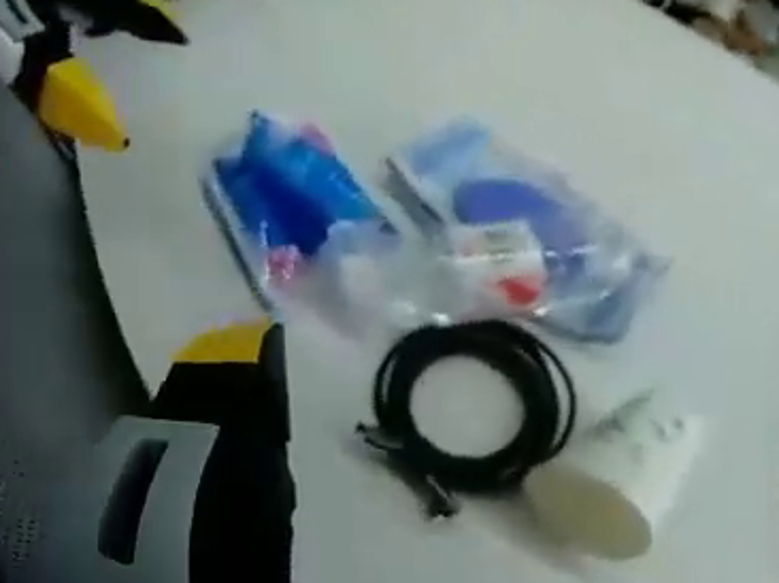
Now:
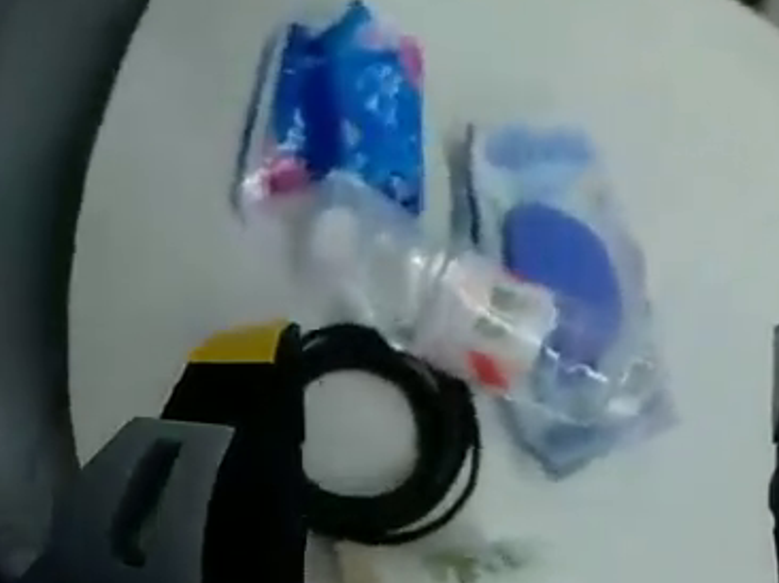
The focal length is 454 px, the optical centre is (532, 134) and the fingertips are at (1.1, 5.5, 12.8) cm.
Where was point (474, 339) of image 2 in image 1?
[498, 271]
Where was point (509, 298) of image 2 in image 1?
[499, 235]
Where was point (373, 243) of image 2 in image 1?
[385, 266]
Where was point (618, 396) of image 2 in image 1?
[613, 259]
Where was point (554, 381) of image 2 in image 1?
[566, 272]
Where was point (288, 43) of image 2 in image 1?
[219, 176]
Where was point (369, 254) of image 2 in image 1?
[388, 274]
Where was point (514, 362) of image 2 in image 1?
[532, 273]
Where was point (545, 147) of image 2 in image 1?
[448, 143]
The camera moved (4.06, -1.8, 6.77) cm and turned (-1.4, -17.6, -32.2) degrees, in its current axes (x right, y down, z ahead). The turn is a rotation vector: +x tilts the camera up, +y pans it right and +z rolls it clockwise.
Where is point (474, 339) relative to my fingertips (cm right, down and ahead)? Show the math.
In image 1: (498, 271)
Lens distortion: noticeable, but triangulation still works here
Corrected for the turn = (498, 271) rotated by (1.4, 17.6, 32.2) degrees = (566, 259)
Parallax in x = 566 - 474 = 92 px
Pixels from centre = 566 - 532 = 34 px
Depth = (focal length · move right - pixels from centre · move ahead) / parallax = (454 · 4.06 - 34 · 6.77) / 92 = (1843.24 - 230.18) / 92 = 1613.06 / 92 = 17.5 cm
Right of the camera ≈ -2.4 cm
Down from the camera ≈ 8.6 cm
Offset = (right, down, depth) - fingertips = (-2.4, 8.6, 17.5) - (1.1, 5.5, 12.8) = (-3.5, 3.1, 4.7) cm
Is that point where the fingertips would close? no
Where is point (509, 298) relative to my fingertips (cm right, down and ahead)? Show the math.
In image 1: (499, 235)
Lens distortion: small
Corrected for the turn = (499, 235) rotated by (1.4, 17.6, 32.2) degrees = (586, 230)
Parallax in x = 586 - 509 = 77 px
Pixels from centre = 586 - 532 = 54 px
Depth = (focal length · move right - pixels from centre · move ahead) / parallax = (454 · 4.06 - 54 · 6.77) / 77 = (1843.24 - 365.58) / 77 = 1477.66 / 77 = 19.2 cm
Right of the camera ≈ -1.0 cm
Down from the camera ≈ 7.3 cm
Offset = (right, down, depth) - fingertips = (-1.0, 7.3, 19.2) - (1.1, 5.5, 12.8) = (-2.1, 1.8, 6.4) cm
Is that point where the fingertips would close? no
